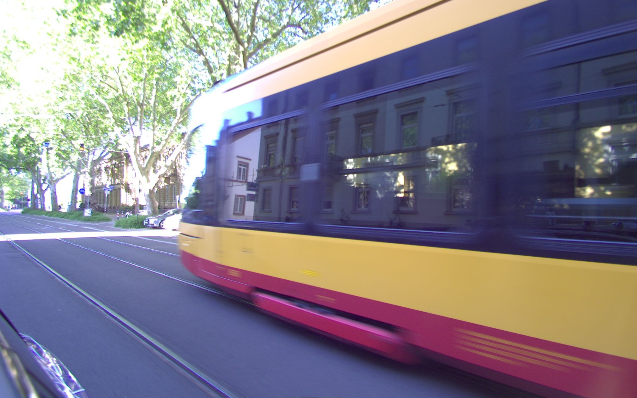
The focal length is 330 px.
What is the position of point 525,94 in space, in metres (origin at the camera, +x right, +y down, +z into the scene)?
(2.43, -1.15, 3.80)

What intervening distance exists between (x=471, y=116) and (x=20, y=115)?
39037 millimetres

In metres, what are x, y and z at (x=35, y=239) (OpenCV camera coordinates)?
(-12.71, 1.87, 15.13)

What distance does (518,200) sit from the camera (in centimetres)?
234

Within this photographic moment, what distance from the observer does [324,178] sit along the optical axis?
3485 mm

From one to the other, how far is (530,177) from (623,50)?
103 inches

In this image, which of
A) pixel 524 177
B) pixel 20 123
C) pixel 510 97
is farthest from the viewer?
pixel 20 123

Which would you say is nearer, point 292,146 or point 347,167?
point 292,146

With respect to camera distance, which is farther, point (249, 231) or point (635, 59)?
point (249, 231)

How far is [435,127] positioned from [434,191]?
0.48m

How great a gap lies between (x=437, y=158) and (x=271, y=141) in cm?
199

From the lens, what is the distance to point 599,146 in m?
1.93

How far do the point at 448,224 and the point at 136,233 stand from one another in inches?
853

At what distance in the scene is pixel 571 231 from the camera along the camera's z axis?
1914mm

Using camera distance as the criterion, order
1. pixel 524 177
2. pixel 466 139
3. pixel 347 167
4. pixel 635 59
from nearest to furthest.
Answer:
pixel 635 59, pixel 466 139, pixel 524 177, pixel 347 167

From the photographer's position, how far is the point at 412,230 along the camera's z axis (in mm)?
2656

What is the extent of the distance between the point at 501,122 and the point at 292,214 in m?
3.00

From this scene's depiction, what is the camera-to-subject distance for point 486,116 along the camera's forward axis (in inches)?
169

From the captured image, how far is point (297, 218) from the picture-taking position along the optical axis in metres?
3.87

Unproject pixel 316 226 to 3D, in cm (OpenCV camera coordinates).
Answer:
(3, 28, 336)

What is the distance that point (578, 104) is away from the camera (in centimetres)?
368

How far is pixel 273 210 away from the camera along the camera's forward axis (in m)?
3.86

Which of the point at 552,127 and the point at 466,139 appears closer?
the point at 466,139
